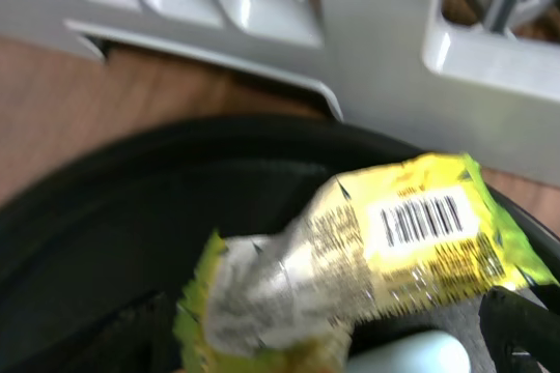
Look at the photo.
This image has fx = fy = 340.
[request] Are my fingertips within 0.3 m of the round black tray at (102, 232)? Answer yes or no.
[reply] Yes.
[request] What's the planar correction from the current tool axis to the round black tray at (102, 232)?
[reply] 0.114 m left, 0.024 m down.
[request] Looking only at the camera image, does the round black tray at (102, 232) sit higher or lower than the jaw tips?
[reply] Higher.
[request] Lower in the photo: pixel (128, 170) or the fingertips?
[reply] The fingertips.
